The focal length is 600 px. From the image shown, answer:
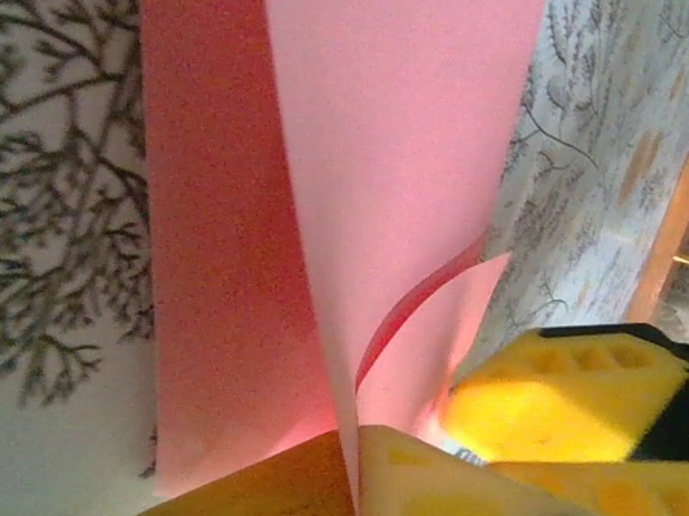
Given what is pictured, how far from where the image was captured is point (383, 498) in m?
0.069

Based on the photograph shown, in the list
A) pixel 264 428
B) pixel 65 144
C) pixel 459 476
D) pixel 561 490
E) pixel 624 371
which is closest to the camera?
pixel 65 144

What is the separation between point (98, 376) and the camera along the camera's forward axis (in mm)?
66

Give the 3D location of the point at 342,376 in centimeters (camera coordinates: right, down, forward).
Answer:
(0.0, 2.0, 10.5)

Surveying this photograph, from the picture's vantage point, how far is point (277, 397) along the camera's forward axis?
9.4cm

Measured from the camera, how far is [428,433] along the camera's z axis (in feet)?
0.534

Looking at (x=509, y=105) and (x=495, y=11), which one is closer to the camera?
(x=495, y=11)

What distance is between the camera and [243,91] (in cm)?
6.6

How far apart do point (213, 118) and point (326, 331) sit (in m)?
0.045

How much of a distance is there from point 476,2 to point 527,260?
109 millimetres

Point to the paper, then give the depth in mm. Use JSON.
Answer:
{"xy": [391, 51], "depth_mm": 86}

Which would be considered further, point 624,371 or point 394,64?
point 624,371

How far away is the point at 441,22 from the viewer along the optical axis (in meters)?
0.093

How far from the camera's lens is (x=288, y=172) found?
0.250ft

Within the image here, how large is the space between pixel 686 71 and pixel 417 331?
0.275 meters

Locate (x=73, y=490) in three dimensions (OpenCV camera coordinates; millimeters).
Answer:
(-31, 27, 70)

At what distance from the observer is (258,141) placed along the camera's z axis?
7.0cm
